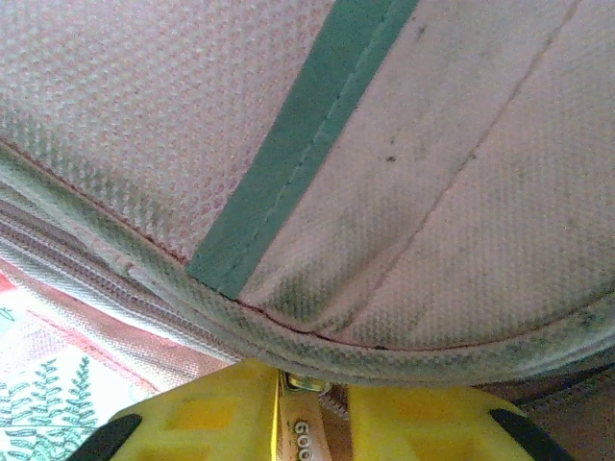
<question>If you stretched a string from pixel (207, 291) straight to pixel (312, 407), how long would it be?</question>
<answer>3.7 centimetres.</answer>
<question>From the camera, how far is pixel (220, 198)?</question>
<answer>6.6 centimetres.</answer>
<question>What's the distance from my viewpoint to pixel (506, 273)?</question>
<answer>6.5 centimetres.</answer>
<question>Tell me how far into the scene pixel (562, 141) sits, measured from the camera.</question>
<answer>6.2 centimetres.</answer>
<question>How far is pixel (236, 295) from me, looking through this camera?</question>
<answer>6.6 centimetres.</answer>
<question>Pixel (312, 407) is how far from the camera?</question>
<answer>8.2 centimetres.</answer>
